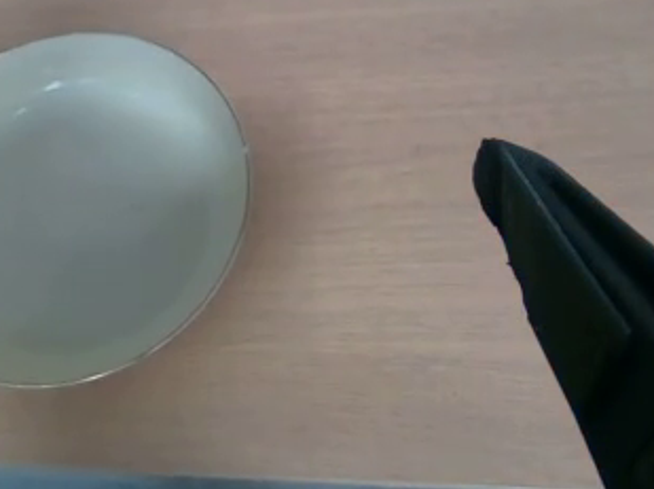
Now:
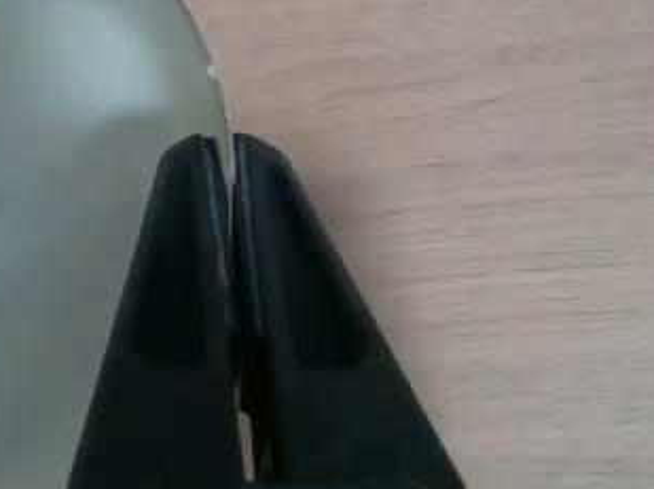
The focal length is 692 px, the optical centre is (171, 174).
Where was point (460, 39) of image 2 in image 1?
[393, 140]
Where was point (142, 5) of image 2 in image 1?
[221, 117]
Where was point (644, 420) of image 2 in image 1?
[470, 334]
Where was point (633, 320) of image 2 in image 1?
[471, 285]
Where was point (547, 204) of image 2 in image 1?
[431, 226]
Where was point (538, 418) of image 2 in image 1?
[414, 330]
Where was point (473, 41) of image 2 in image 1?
[399, 141]
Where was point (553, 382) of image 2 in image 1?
[424, 313]
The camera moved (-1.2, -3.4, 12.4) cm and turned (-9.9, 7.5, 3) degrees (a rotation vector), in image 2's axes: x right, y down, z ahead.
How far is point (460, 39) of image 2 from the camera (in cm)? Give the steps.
Match in image 1: (393, 140)
Lens distortion: small
Without the rotation = (393, 140) rotated by (9.9, -7.5, -3) degrees = (295, 12)
Shift in x = 295 - 460 = -165 px
Pixels from centre = 295 - 171 = 124 px
Depth = (focal length * move right - pixels from centre * move ahead) / shift = (692 * (-1.2) - 124 * 12.4) / (-165) = (-830.4 - 1537.6) / (-165) = -2368 / (-165) = 14.4 cm
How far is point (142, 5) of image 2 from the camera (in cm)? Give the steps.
Match in image 1: (221, 117)
Lens distortion: small
Without the rotation = (221, 117) rotated by (9.9, -7.5, -3) degrees = (124, -7)
Shift in x = 124 - 142 = -18 px
Pixels from centre = 124 - 171 = -47 px
Depth = (focal length * move right - pixels from centre * move ahead) / shift = (692 * (-1.2) - (-47) * 12.4) / (-18) = (-830.4 - (-582.8)) / (-18) = -247.6 / (-18) = 13.8 cm
